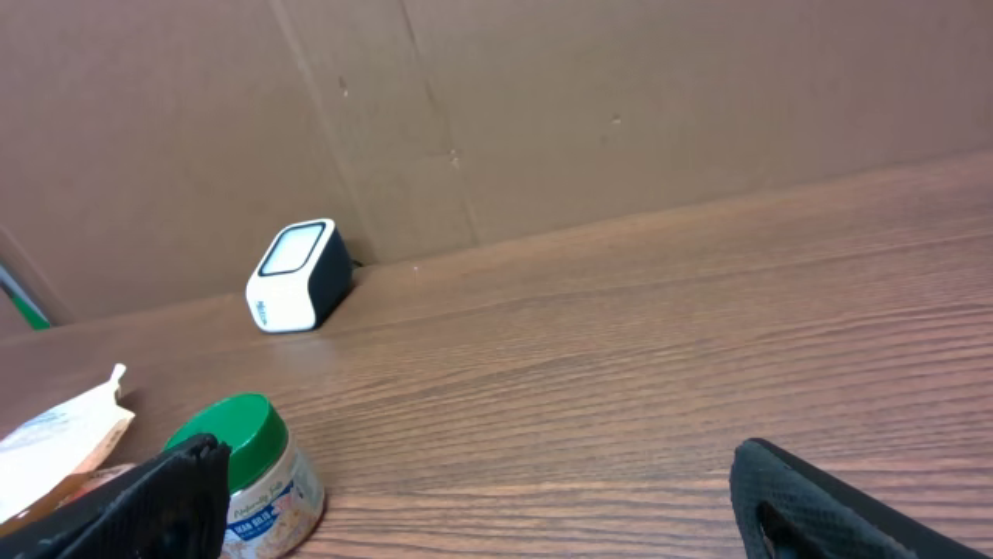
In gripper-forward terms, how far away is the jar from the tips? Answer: 14.1 centimetres
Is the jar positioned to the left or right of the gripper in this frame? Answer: left
